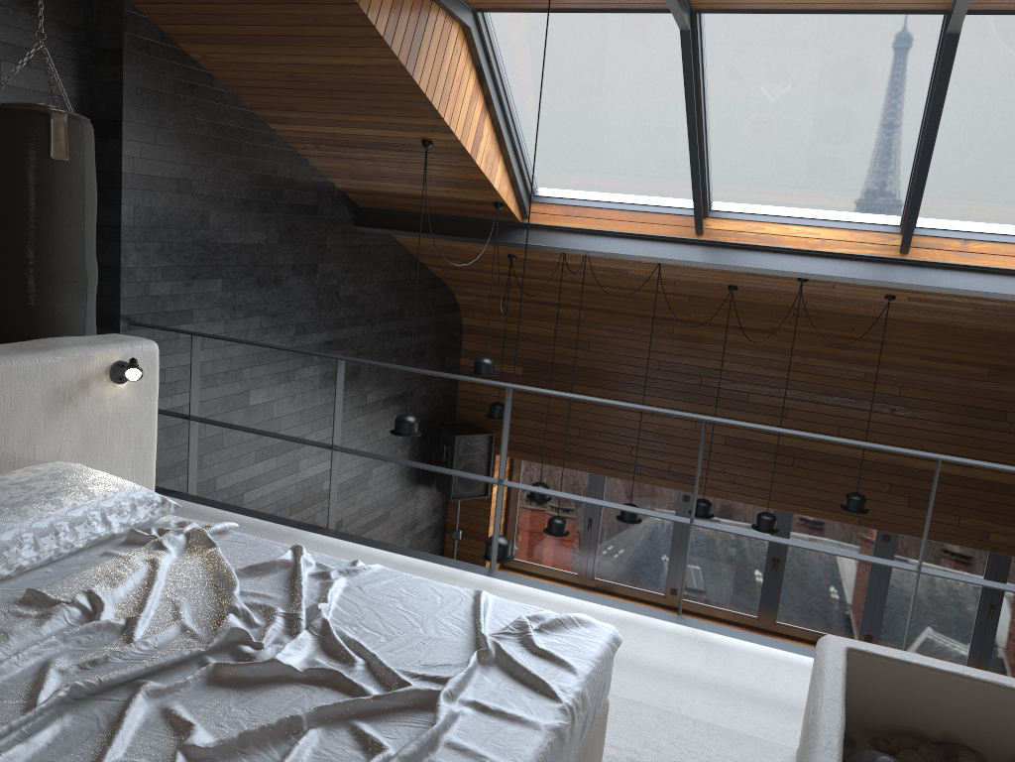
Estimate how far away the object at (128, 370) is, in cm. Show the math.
Opposite edges: (109, 376), (141, 368)
Physical size ≈ 11.7 cm
Apparent size = √((141 - 109)² + (376 - 368)²) = 33 px
Focal length ≈ 880 px
Distance from the camera = focal length × physical size / apparent size = 880 × 11.7 / 33 = 312.0 cm
